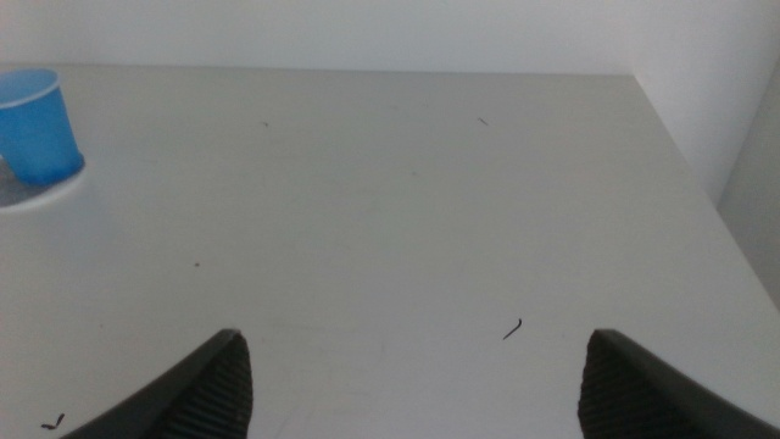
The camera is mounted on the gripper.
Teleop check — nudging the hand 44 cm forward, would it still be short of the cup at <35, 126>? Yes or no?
No.
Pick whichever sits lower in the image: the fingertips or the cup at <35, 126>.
The fingertips.
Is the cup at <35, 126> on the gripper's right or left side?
Left.
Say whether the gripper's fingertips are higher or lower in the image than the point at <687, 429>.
Higher.
